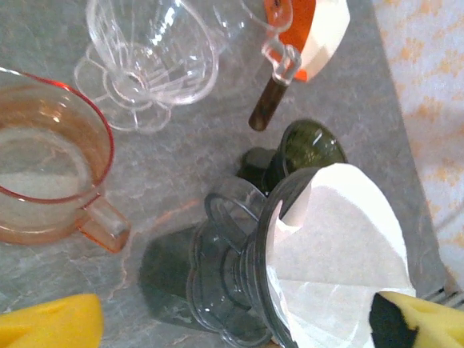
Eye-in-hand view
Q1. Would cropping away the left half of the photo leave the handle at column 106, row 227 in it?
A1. no

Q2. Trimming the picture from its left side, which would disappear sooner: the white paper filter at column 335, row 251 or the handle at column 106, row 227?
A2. the handle

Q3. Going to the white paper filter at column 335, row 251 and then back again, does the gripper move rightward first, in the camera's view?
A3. yes

